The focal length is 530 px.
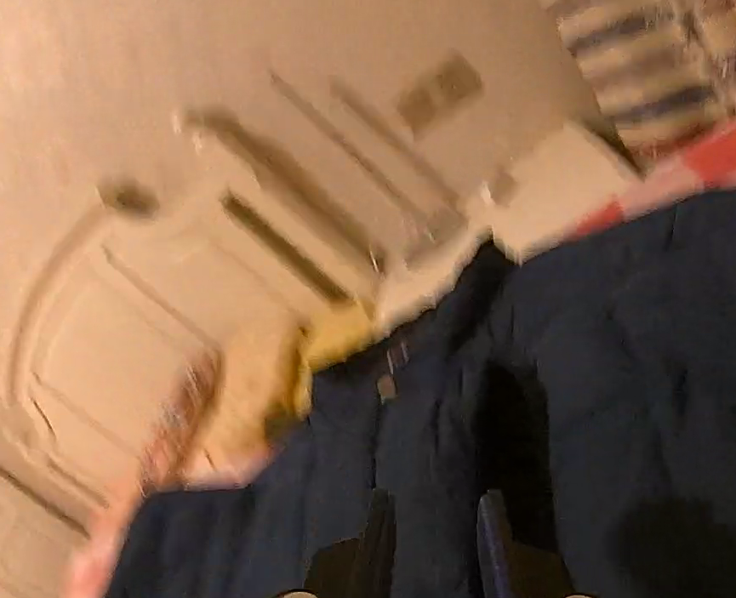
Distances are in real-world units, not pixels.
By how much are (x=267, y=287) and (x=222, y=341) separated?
0.681 feet

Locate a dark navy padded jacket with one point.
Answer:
(724, 429)

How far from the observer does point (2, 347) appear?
1.432 m

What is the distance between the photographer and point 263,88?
3.196 ft

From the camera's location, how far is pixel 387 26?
0.884 m

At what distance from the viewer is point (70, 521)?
6.206 feet

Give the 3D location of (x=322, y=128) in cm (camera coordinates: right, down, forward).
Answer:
(-9.5, -33.8, 100.4)

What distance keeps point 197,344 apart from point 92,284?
32.5 cm

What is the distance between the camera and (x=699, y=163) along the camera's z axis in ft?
0.935

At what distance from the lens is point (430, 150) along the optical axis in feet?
3.277

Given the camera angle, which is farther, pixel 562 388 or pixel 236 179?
pixel 236 179

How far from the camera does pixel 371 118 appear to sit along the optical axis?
0.984 m

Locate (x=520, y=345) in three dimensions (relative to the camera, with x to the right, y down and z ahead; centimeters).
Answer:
(7.7, 2.3, 26.0)

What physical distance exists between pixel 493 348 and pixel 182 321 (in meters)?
1.102

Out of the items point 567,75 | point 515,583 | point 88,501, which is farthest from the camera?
point 88,501

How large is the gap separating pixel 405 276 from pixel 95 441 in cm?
119.5

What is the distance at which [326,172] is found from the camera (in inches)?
41.31

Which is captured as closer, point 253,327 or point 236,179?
point 236,179
